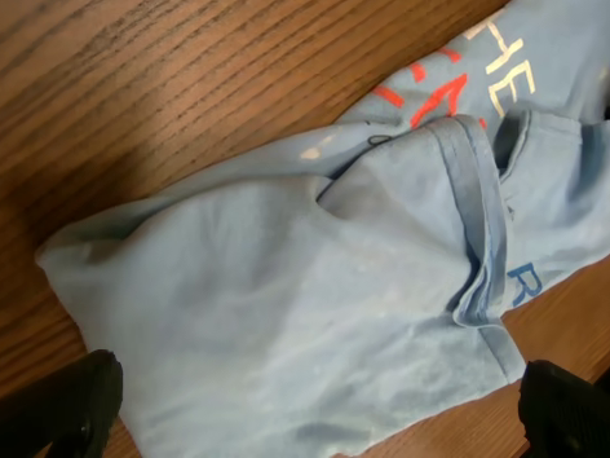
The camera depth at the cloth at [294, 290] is 21 cm.
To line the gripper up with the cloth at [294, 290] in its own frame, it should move 1 cm left and 5 cm down.
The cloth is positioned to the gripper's left.
